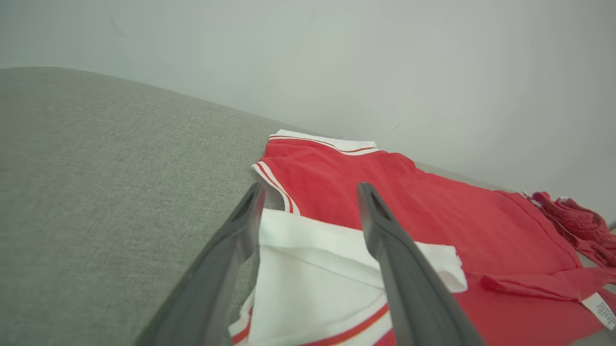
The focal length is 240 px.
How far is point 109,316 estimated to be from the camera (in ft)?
0.330

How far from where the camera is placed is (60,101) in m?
0.200

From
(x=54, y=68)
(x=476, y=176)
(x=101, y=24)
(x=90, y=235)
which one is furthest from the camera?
(x=476, y=176)

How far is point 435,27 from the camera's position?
0.411 m

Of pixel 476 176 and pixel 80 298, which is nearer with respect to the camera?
pixel 80 298

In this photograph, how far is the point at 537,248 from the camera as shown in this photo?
10.79 inches

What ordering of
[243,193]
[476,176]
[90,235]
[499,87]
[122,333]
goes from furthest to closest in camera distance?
[476,176] > [499,87] > [243,193] > [90,235] > [122,333]

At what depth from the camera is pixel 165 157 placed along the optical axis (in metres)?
0.185

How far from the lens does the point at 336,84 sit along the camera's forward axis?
1.481 feet

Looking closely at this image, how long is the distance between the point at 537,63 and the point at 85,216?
754 mm

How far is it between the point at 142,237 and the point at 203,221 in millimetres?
34

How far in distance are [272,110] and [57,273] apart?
40.0 centimetres

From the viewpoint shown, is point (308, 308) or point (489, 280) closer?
point (308, 308)

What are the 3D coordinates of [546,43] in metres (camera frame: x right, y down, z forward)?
(0.497, -0.257, 0.447)

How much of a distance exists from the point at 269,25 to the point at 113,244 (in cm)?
38.0

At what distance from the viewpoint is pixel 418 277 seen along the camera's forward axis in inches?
2.47

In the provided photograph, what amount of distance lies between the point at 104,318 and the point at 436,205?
0.962 ft

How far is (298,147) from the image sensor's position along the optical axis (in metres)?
0.238

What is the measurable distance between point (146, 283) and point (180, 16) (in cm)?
40.2

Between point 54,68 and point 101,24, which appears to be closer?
point 54,68

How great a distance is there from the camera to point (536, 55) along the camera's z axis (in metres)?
0.460

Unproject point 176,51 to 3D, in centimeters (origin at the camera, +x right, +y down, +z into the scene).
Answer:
(-21.7, -19.6, 38.7)

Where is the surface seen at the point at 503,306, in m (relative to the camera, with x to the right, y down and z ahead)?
(0.162, 0.114, 0.182)
